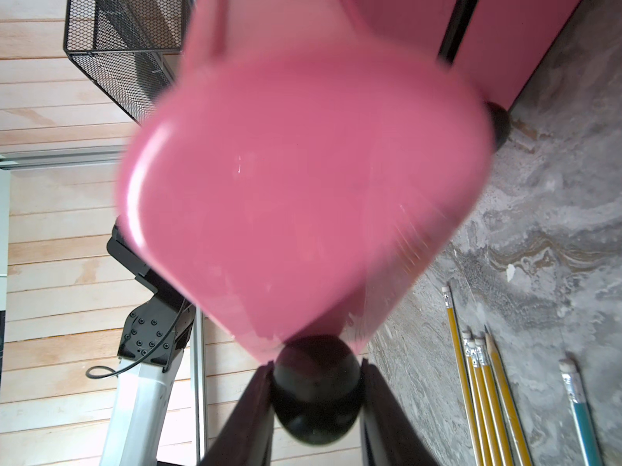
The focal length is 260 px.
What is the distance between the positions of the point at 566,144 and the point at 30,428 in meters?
1.120

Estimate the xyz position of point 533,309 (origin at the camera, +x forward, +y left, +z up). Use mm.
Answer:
(170, -148, -47)

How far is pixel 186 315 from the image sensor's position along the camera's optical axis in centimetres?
31.9

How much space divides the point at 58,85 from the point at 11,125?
0.220m

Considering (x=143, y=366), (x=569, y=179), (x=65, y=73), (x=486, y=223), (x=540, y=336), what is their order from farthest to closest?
(x=65, y=73) → (x=143, y=366) → (x=486, y=223) → (x=540, y=336) → (x=569, y=179)

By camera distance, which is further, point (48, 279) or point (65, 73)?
point (48, 279)

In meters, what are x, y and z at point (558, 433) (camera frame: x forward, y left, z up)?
(0.161, -0.156, -0.118)

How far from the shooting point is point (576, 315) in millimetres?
143

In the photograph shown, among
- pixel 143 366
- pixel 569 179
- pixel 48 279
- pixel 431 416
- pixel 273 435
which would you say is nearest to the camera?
pixel 273 435

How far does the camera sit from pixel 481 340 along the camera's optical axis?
8.86 inches

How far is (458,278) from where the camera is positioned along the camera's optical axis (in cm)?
24.9

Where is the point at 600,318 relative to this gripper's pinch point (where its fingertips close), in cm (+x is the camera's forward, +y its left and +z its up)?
(3.6, -14.7, 0.8)

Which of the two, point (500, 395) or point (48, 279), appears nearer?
point (500, 395)

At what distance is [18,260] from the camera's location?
73.1 centimetres

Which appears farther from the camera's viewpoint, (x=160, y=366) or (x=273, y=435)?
(x=160, y=366)

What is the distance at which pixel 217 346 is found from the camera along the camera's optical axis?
69.7cm

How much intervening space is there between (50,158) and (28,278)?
313 mm

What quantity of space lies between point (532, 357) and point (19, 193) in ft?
3.760

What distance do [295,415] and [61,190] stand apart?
0.993m

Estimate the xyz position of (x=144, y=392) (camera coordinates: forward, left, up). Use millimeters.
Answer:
(315, 197, -176)

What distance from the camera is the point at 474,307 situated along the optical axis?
0.229 meters

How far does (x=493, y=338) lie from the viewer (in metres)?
0.211

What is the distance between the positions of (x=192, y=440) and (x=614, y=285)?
82.1 cm

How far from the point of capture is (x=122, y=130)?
27.35 inches

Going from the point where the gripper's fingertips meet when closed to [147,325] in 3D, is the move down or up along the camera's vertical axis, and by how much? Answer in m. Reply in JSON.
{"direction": "down", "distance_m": 0.048}

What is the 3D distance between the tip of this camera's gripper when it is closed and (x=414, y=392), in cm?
36.6

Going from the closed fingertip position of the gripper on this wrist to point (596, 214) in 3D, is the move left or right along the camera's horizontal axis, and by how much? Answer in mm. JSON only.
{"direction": "right", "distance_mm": 142}
